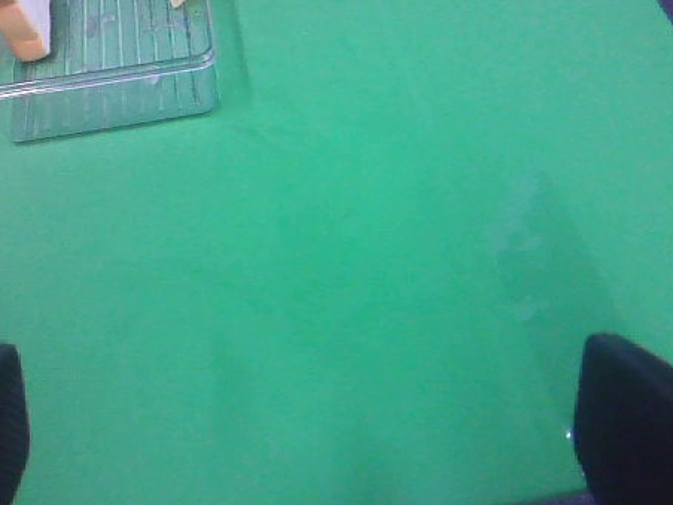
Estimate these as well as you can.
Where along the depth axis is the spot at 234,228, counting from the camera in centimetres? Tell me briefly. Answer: The spot at 234,228 sits about 38.3cm away.
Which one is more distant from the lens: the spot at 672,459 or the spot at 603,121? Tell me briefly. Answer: The spot at 603,121, by depth.
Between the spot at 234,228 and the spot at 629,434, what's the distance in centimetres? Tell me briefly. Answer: I'd say 29.2cm.
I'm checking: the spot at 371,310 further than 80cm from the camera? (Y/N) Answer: N
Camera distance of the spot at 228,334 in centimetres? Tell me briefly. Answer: I'd say 35.3cm.
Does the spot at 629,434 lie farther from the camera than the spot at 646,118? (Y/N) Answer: N
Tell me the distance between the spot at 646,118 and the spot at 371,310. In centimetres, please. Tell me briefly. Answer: Around 19.4cm.
